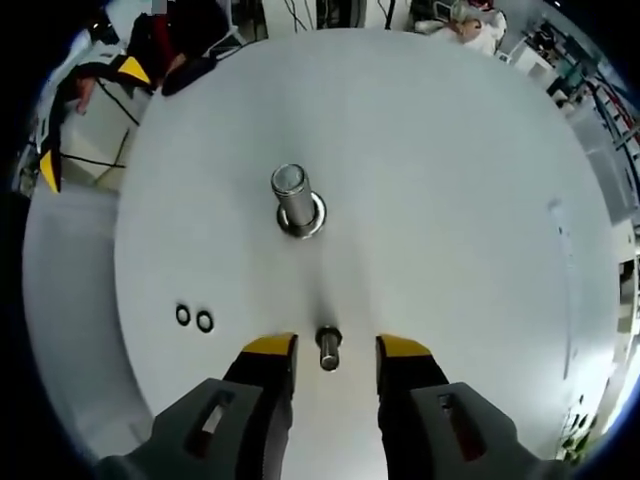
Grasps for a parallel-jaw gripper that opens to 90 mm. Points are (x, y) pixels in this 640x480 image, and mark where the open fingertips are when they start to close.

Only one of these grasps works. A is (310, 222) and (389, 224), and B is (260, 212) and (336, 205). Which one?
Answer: B

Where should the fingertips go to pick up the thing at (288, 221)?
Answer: [[281, 162], [316, 250]]

